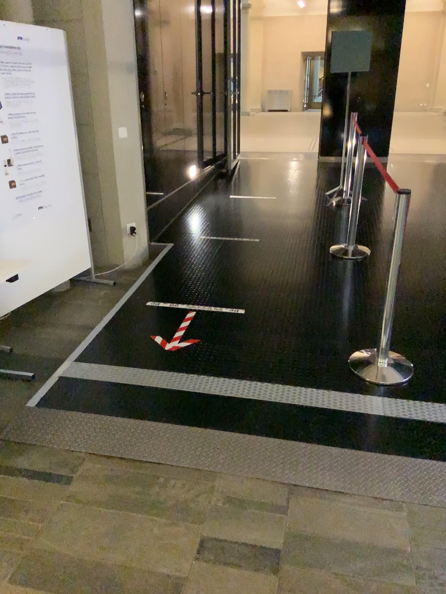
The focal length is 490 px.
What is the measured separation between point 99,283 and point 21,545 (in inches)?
103

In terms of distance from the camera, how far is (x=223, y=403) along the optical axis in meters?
2.56

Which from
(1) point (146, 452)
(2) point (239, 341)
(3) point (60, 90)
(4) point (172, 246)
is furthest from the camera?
(4) point (172, 246)

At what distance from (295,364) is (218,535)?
1.22 metres

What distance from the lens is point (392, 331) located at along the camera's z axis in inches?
124

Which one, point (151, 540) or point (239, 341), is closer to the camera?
point (151, 540)

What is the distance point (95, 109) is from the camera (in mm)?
4062

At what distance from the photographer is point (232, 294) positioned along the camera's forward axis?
12.4 feet

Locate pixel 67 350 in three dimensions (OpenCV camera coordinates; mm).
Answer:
(-978, 379, 3119)

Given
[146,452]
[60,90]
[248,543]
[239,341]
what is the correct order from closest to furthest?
[248,543] → [146,452] → [239,341] → [60,90]

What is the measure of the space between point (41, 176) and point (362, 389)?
2.56m

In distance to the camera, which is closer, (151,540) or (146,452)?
(151,540)

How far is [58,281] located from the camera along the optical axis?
152 inches

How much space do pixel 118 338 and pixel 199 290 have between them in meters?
0.90

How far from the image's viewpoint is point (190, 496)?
6.57ft

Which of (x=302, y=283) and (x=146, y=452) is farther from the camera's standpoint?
(x=302, y=283)

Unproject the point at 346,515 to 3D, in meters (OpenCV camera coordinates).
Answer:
(0.48, 0.87, 1.92)

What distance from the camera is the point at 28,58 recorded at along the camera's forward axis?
3.23 m

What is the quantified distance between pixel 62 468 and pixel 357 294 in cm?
237

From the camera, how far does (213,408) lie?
253 cm

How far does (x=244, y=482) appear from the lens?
2070mm

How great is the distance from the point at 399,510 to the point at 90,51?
3.79 meters

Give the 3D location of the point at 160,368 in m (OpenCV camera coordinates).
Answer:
(-0.35, 0.45, 2.83)
